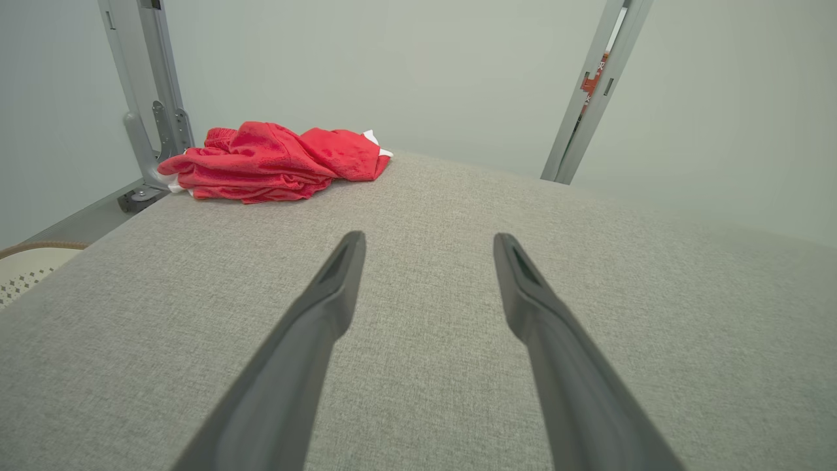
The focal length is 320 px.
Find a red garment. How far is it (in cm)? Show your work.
Location: (259, 164)
Edges: (273, 123), (273, 200)
Span in pixels = 200 - 123 = 77 px
Physical span: about 7.6 cm
Distance = focal length * physical span / span in pixels = 320 * 7.6 / 77 = 31.6 cm
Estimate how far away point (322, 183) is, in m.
0.348
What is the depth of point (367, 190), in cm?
36.1
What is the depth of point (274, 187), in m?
0.311
